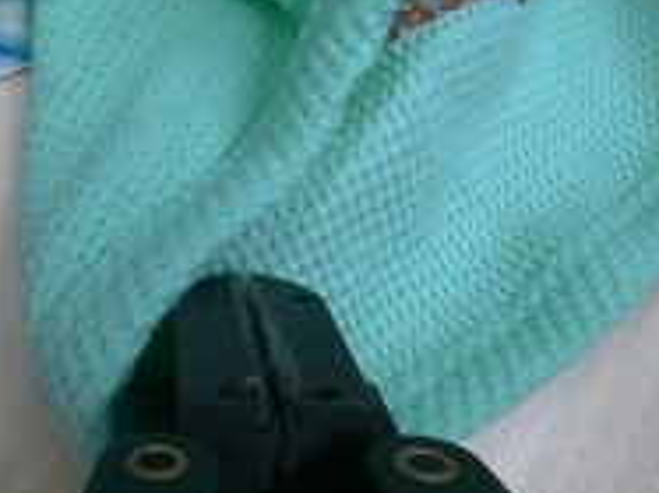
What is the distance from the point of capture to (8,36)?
0.347 ft

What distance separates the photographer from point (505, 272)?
11.1cm

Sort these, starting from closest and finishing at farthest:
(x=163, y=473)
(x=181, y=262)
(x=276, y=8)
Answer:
(x=163, y=473) → (x=181, y=262) → (x=276, y=8)

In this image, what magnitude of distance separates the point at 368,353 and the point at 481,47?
4.6 cm

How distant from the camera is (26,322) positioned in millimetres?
101

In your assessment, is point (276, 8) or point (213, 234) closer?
point (213, 234)

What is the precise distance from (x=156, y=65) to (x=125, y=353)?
0.142 feet

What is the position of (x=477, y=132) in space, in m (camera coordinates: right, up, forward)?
(0.020, 0.016, 0.115)

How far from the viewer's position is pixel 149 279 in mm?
89

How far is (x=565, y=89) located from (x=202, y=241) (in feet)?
0.217

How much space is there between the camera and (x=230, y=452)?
7.2 centimetres

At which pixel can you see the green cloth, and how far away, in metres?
(414, 188), 0.106 metres

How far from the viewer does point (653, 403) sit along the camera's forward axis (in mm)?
133

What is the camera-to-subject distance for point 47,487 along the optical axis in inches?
3.85

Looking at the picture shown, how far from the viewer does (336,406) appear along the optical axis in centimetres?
7.4

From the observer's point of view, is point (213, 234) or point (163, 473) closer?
point (163, 473)

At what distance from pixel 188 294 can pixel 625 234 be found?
6.6 centimetres

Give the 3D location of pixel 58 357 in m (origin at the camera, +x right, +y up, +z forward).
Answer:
(-0.032, -0.013, 0.085)
